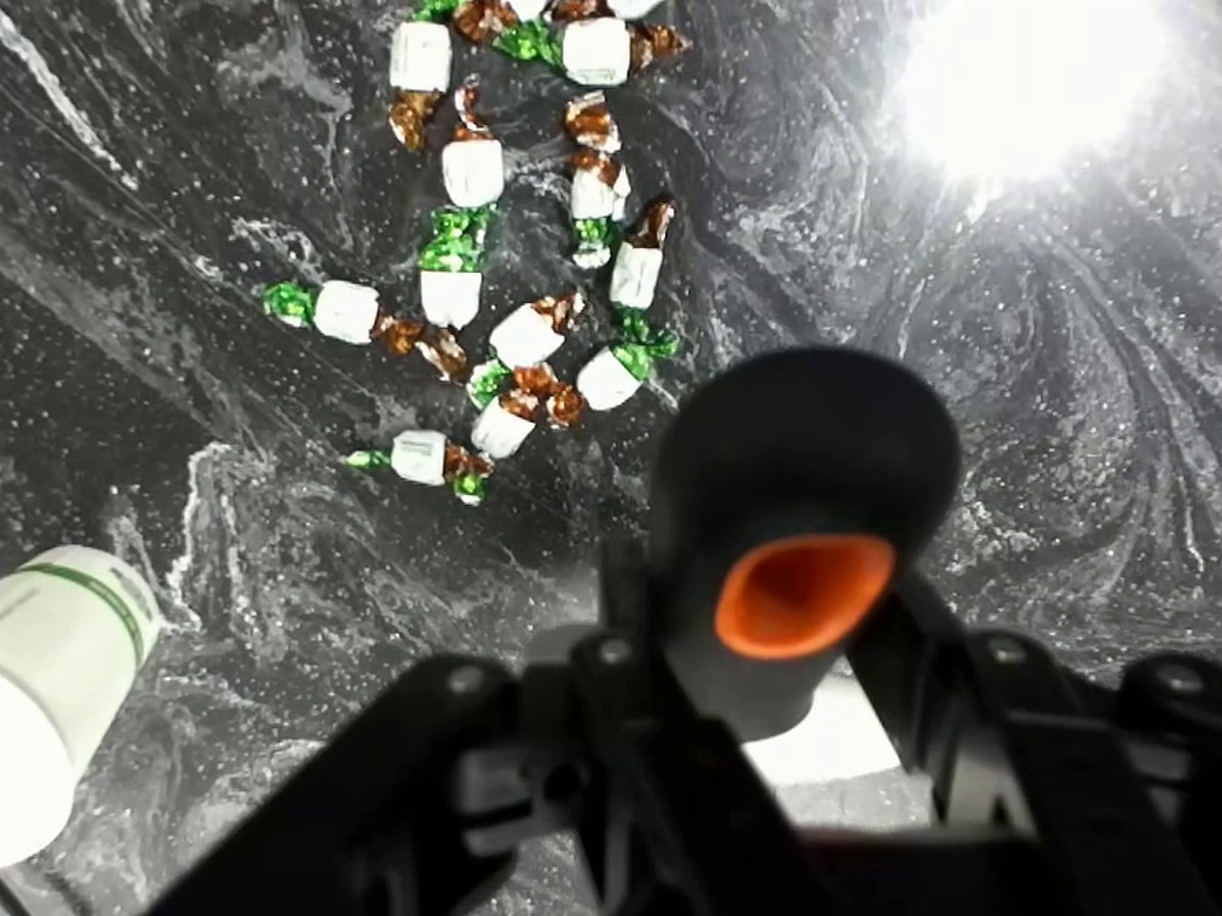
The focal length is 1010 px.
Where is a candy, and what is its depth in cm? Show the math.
Pixel: (473, 161)
Edge pixels: (473, 76), (473, 207)
Span in the image = 207 − 76 = 131 px
Physical span ≈ 4.4 cm
Depth = focal length × physical span ÷ span in the image = 1010 × 4.4 ÷ 131 = 33.9 cm
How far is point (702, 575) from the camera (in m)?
0.137
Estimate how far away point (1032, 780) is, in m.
0.094
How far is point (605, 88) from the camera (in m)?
0.352
